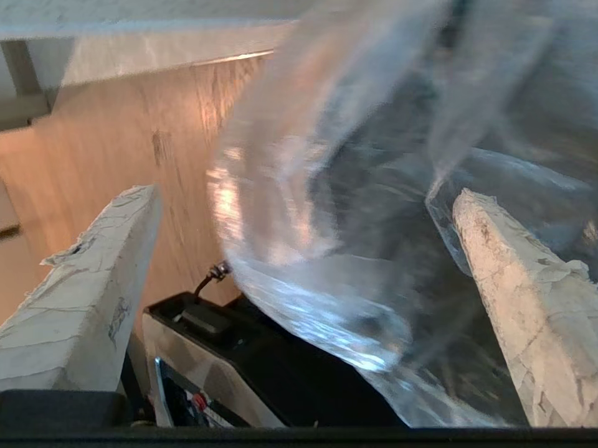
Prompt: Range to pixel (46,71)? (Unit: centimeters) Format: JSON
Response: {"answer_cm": 125.4}

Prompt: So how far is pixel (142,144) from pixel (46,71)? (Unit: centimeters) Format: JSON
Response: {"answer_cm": 59.9}

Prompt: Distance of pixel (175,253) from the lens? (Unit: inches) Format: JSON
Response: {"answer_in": 42.2}

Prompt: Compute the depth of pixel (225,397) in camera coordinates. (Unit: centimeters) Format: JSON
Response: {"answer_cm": 53.8}

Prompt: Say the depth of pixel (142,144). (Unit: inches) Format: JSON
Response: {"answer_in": 38.3}

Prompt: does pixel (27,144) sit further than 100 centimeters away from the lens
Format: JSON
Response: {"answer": true}

